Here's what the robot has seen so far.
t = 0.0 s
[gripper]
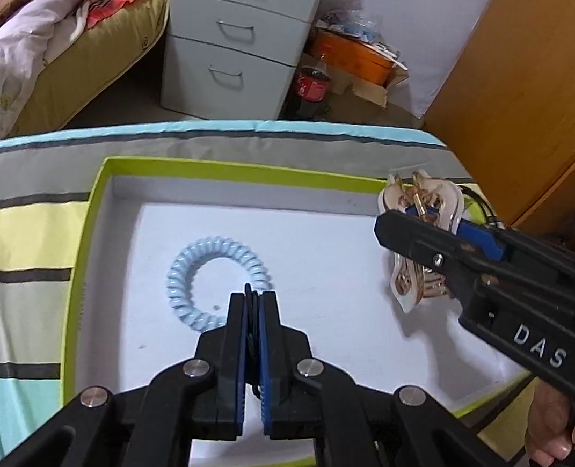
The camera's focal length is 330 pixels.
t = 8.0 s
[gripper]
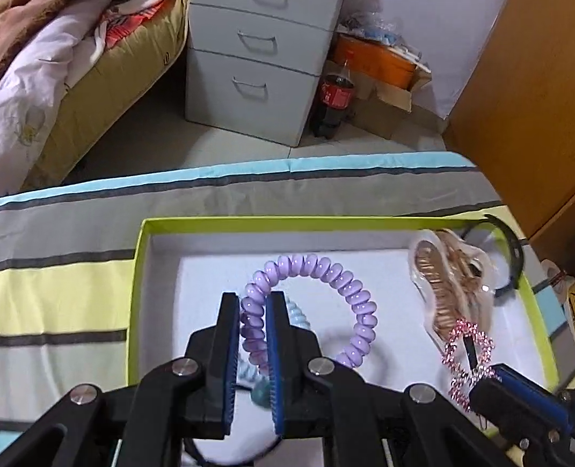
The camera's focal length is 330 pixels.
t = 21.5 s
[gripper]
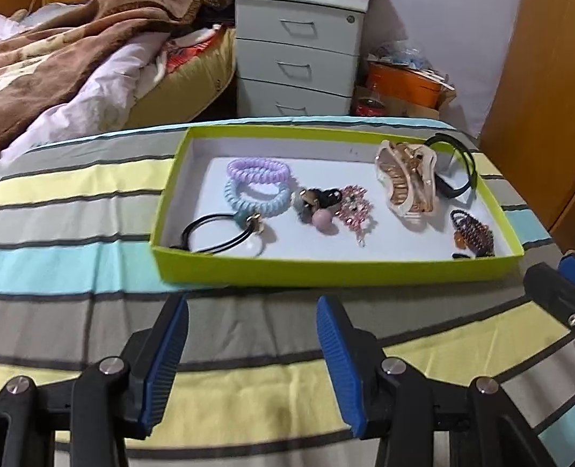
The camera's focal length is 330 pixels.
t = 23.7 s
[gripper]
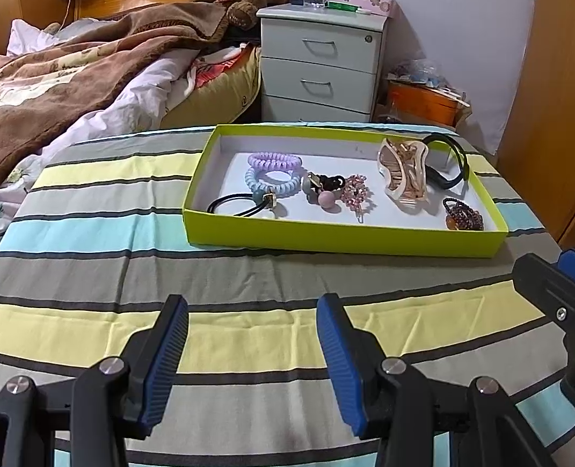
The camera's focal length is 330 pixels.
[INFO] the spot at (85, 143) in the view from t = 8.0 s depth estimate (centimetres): 54.2
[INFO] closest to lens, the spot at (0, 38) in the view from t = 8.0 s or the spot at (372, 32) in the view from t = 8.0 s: spot at (0, 38) in the view from t = 8.0 s
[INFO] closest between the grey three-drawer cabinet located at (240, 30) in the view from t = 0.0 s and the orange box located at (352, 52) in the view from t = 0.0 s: grey three-drawer cabinet
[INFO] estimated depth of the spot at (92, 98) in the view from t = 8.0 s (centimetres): 52.2
